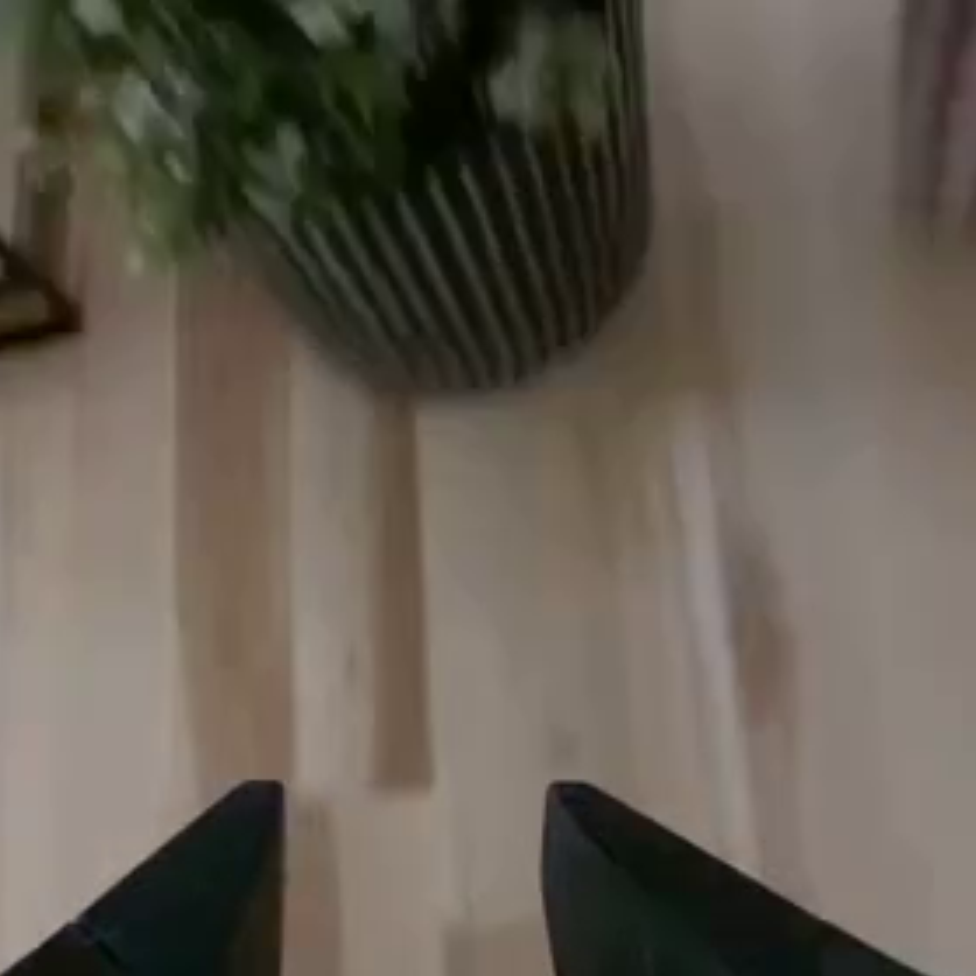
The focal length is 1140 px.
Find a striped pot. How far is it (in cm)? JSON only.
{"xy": [453, 278], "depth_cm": 29.5}
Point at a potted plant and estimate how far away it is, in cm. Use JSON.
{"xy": [376, 138], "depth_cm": 23.3}
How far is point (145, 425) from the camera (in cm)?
40.8
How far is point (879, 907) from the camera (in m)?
0.29
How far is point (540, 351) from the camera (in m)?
0.35
